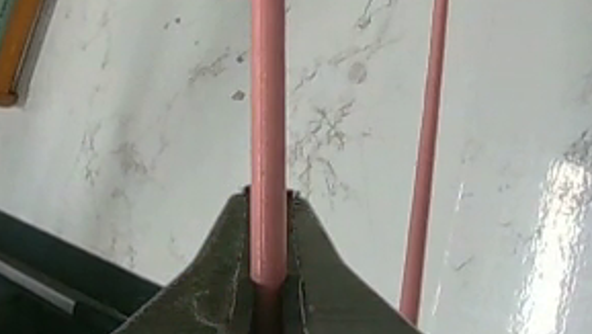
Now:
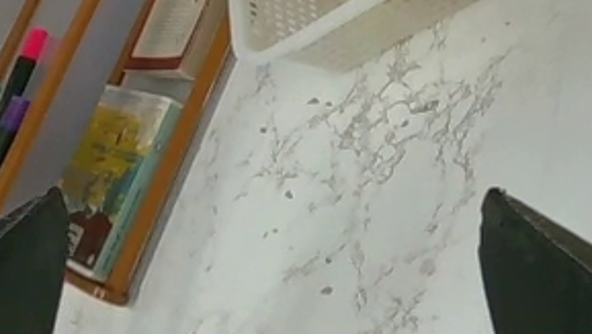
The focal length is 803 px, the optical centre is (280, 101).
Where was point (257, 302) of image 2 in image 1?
[159, 106]
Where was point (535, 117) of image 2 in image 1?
out of view
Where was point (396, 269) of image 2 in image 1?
[320, 73]
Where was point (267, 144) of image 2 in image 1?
out of view
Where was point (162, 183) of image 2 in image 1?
out of view
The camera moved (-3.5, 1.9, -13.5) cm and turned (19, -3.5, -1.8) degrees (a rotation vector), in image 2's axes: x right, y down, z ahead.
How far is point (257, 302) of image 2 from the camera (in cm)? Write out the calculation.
Match in image 1: (159, 106)
Lens distortion: small
Corrected for the turn = (159, 106) rotated by (-19, 3.5, 1.8) degrees = (199, 379)
Disparity in y = 379 - 302 = 77 px
Pixels from centre = 379 - 101 = 278 px
Depth = (focal length × move down - pixels from centre × move ahead) / disparity = (803 × 1.9 - 278 × (-13.5)) / 77 = (1525.7 - (-3753)) / 77 = 5278.7 / 77 = 68.6 cm
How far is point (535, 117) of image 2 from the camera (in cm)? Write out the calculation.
Match in image 1: out of view, so can't triangulate
Depth ≈ 58.6 cm
